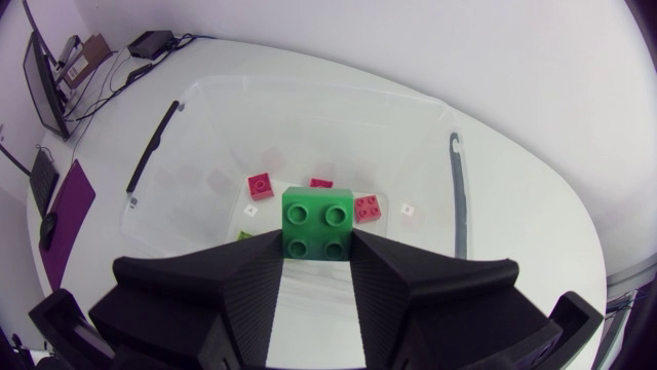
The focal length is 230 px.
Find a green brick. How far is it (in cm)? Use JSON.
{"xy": [318, 207], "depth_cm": 9.7}
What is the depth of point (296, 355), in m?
0.236
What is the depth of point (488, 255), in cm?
28.2
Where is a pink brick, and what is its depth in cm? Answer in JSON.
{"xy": [365, 205], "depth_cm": 31.1}
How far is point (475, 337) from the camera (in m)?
0.027
